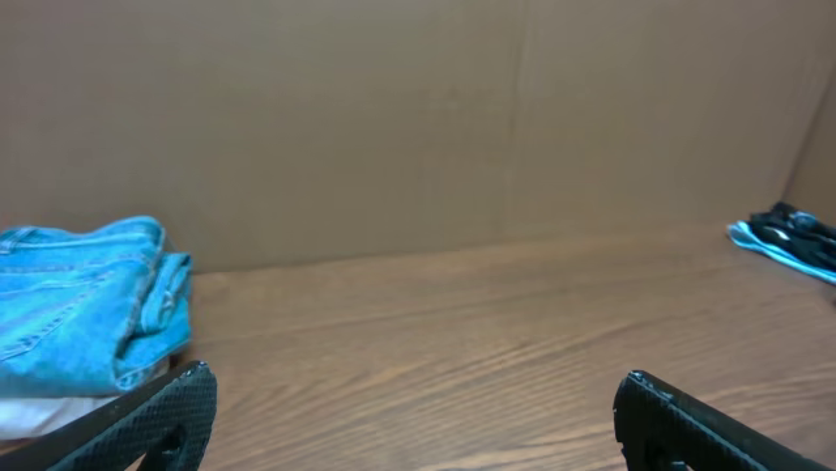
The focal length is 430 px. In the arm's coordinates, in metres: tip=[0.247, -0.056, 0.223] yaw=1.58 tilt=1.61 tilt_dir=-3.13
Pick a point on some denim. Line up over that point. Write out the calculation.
Denim: at (94, 285)
Spot straight below the gripper: below the image
Gap right in the image ≈ -0.311 m
Gap up in the image ≈ 0.283 m
Image right, in the arm's axes = (cos(yaw), sin(yaw)) = (cos(1.58), sin(1.58)) = (-0.009, 1.000)
Image up, in the arm's axes = (-sin(yaw), cos(yaw)) = (-1.000, -0.009)
Move = gap right × image right + gap up × image up = -0.311 × (-0.009, 1.000) + 0.283 × (-1.000, -0.009) = (-0.280, -0.314) m
New position = tip + move = (0.247, -0.056) + (-0.280, -0.314) = (-0.033, -0.370) m
Length of the move = √((-0.280)² + (-0.314)²) = 0.421 m
Lined up before the move (within 0.02 m)? 0.421 ≥ 0.02, so no
